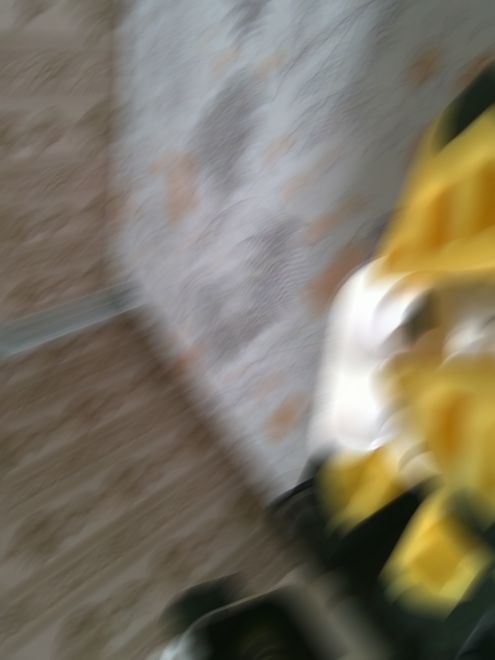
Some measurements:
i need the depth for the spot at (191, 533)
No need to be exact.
approx. 62 cm

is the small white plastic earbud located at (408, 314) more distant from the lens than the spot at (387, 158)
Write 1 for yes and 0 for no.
0

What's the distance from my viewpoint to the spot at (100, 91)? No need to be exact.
approx. 50 cm

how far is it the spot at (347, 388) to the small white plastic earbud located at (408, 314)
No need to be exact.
approx. 4 cm

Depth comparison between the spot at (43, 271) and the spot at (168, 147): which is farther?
the spot at (43, 271)

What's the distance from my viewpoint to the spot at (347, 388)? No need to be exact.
approx. 11 cm

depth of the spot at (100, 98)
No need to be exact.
approx. 51 cm

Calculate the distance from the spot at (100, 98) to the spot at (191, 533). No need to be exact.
approx. 63 cm

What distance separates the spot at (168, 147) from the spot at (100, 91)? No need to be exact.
approx. 12 cm

